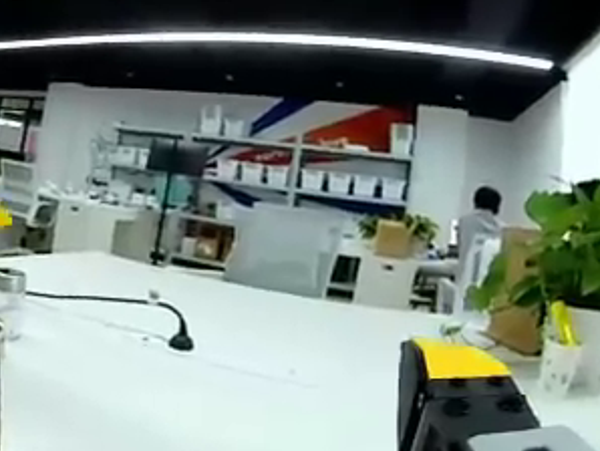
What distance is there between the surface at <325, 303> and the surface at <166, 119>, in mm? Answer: roughly 4660 millimetres
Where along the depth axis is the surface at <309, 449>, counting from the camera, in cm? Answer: Roughly 38.2 centimetres.
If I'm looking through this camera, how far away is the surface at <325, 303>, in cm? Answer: Its depth is about 114.8 centimetres.
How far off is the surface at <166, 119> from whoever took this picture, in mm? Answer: Roughly 5156 millimetres.
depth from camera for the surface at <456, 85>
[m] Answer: I'd estimate 4.796 metres.
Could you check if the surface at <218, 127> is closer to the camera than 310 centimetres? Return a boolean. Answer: false
